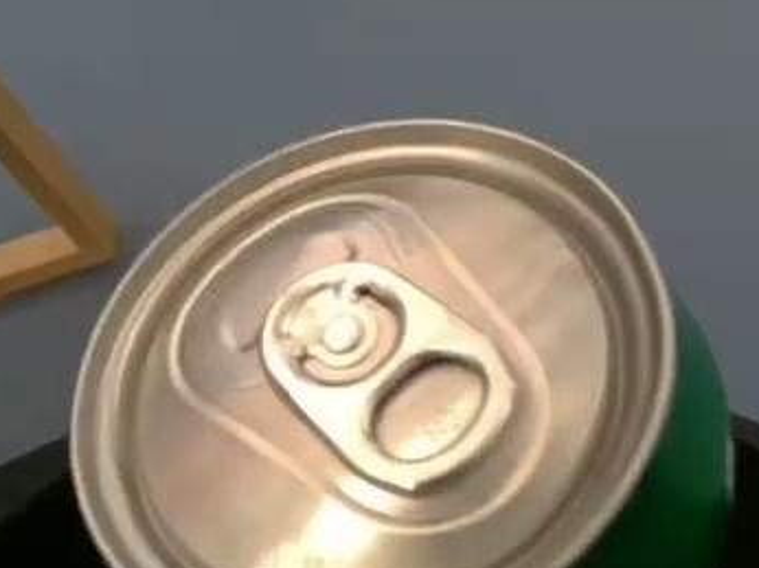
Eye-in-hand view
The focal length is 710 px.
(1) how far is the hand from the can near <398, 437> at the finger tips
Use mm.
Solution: ~40 mm
